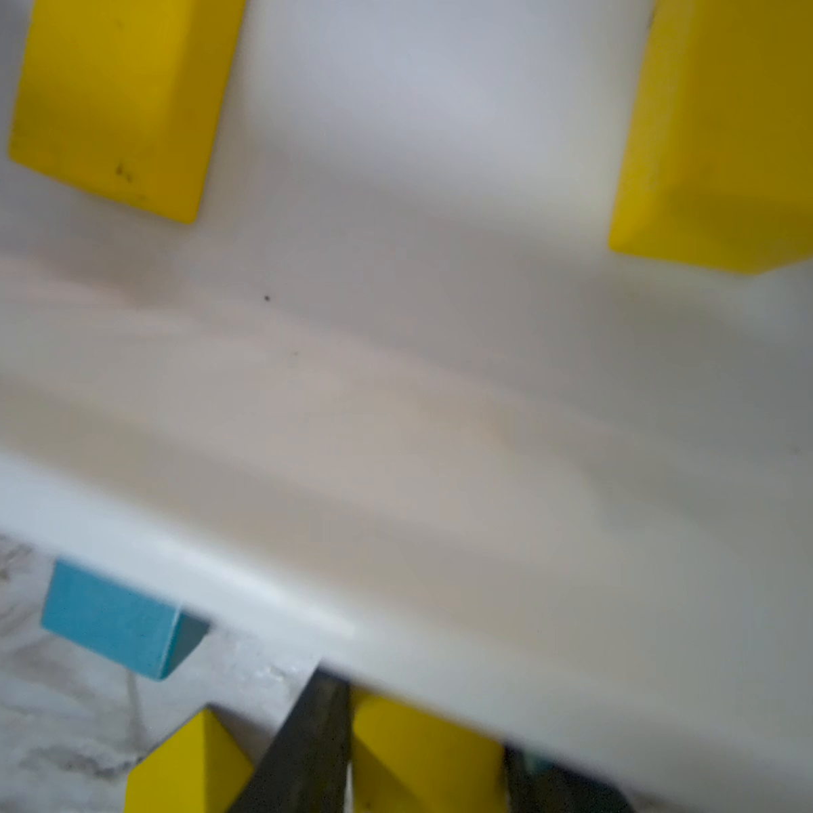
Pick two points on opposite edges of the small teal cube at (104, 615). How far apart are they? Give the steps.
Actual span ≈ 2.9 cm
Edge pixels: (48, 589), (189, 654)
Span in pixels = √((189 − 48)² + (654 − 589)²) = 155 px
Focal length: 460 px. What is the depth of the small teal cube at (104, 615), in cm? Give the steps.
Distance from the camera = focal length × actual span ÷ span in pixels = 460 × 2.9 ÷ 155 = 8.6 cm
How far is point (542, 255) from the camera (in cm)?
8.6
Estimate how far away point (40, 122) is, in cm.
7.7
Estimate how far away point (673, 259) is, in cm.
8.1
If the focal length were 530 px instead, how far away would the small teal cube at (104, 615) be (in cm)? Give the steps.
Distance from the camera = focal length × actual span ÷ span in pixels = 530 × 2.9 ÷ 155 = 9.9 cm
